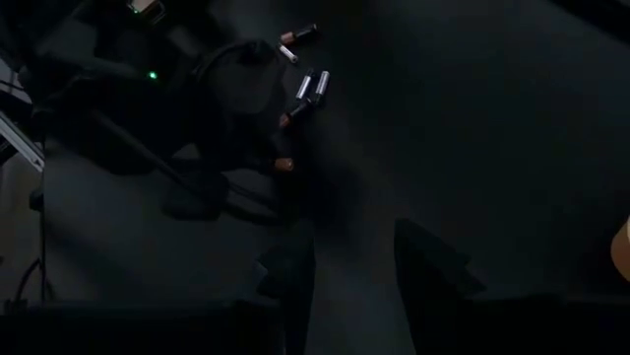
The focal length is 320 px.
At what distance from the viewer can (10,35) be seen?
0.178m

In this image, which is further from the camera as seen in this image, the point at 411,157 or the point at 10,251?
the point at 10,251

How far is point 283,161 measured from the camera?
0.359m

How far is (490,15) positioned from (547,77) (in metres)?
0.097

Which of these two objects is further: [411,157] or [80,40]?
[411,157]

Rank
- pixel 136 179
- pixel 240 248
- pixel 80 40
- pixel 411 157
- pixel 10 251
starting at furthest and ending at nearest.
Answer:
pixel 10 251 > pixel 136 179 > pixel 240 248 > pixel 411 157 > pixel 80 40

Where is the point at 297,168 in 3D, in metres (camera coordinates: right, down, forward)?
(-0.022, -0.013, 0.356)

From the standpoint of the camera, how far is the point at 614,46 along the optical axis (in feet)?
0.909

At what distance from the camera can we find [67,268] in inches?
17.35

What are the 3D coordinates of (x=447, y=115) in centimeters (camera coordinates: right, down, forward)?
(12.7, -6.2, 31.2)

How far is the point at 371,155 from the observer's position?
12.88 inches

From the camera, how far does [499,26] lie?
1.074 ft

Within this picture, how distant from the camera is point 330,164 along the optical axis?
1.122 feet

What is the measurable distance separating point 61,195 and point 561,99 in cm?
68.0

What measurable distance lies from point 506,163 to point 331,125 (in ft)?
0.583

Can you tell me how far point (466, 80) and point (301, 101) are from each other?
7.13 inches

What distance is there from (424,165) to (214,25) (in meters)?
0.432

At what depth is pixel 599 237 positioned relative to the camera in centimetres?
23.1

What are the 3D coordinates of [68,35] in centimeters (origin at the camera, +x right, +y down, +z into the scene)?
(-13.7, -7.9, 17.2)

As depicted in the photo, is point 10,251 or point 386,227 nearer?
point 386,227

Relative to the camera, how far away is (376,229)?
29.7 centimetres

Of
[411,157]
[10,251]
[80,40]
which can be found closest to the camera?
[80,40]

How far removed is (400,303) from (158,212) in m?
0.318
